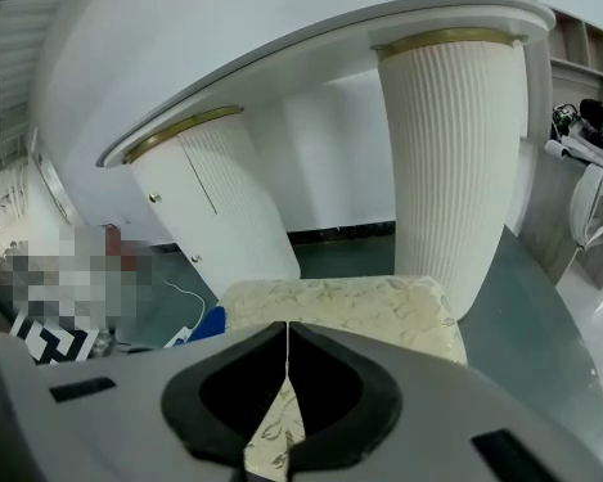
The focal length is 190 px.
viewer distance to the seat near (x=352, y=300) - 23.7 centimeters
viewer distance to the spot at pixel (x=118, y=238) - 149.2 centimeters
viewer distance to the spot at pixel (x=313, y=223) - 98.6 centimeters
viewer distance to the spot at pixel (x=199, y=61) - 20.4 centimeters
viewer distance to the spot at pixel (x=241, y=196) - 51.7 centimeters
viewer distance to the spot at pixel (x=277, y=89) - 44.1 centimeters
